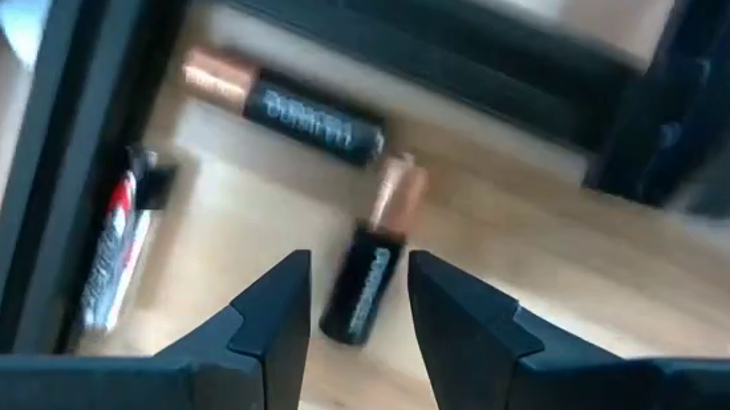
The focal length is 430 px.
The depth of the copper-topped battery @ [222, 76] is 104 mm.
Measured along its longest side, the copper-topped battery @ [222, 76] is about 18 mm.
The width of the copper-topped battery @ [222, 76] is 12 mm.
